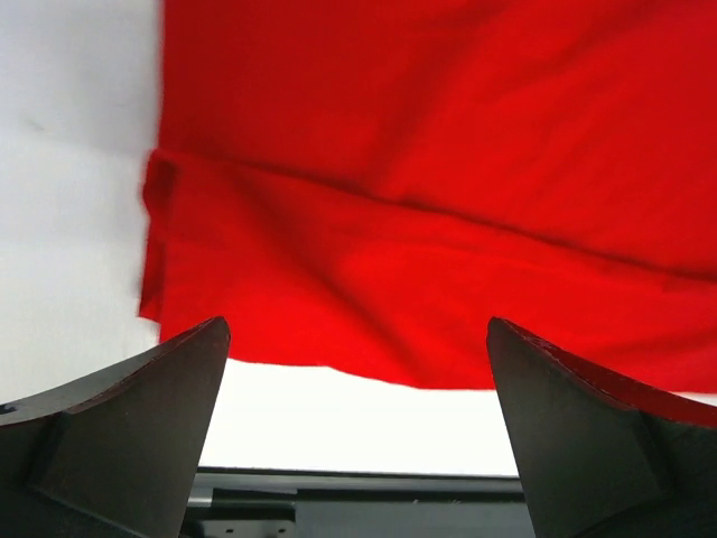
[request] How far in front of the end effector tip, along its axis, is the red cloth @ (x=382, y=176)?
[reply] Approx. 7.9 centimetres
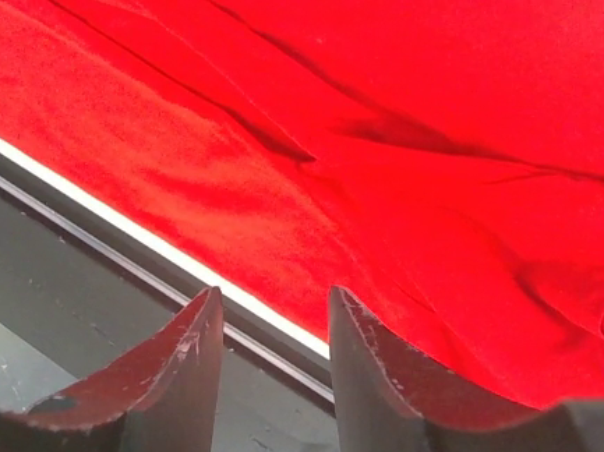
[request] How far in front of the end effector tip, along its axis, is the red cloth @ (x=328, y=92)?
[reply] Approx. 13.2 centimetres
